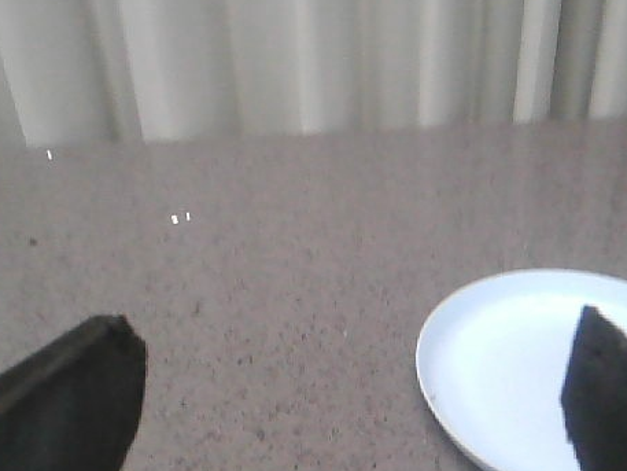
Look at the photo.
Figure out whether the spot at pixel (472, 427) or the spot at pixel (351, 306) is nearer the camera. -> The spot at pixel (472, 427).
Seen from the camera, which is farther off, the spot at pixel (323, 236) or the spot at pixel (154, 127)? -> The spot at pixel (154, 127).
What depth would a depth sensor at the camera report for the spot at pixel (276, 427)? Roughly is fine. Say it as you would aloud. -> Fifteen inches.
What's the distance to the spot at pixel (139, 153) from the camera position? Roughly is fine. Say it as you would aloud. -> Twenty-eight inches.
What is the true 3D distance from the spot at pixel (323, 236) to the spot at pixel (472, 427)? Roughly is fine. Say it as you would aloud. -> Nine inches.
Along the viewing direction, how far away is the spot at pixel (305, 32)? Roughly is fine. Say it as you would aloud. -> Twenty-seven inches.
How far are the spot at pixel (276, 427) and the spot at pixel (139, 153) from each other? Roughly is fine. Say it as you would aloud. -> Seventeen inches.
